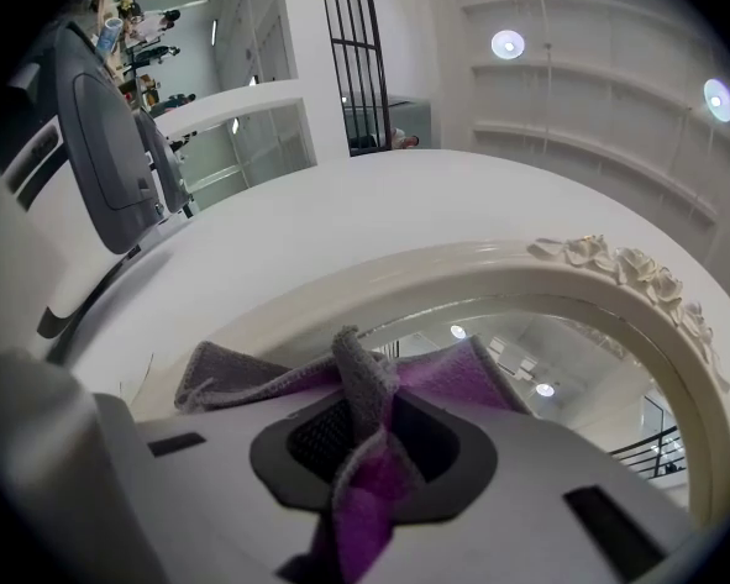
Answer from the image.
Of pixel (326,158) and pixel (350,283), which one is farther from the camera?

pixel (326,158)

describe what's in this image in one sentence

A wide-angle wrist view of a gripper holding a purple and grey cloth against an oval mirror with a cream frame and carved flowers, in a bright room with people in the background.

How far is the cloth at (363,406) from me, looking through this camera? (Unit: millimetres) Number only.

78

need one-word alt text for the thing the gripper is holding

Cloth

